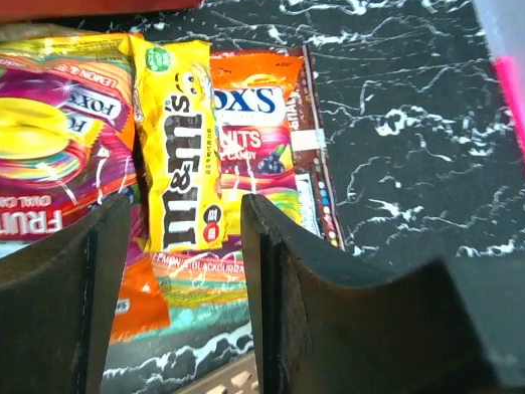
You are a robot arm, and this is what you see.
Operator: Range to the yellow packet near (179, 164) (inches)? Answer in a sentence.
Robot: The yellow packet near (179, 164) lies at roughly 8.2 in from the camera.
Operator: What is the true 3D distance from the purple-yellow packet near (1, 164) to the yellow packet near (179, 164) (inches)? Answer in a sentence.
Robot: The distance of the purple-yellow packet near (1, 164) from the yellow packet near (179, 164) is about 3.4 in.
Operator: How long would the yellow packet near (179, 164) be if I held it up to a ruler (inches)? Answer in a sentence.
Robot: From one end to the other, the yellow packet near (179, 164) is roughly 4.5 in.
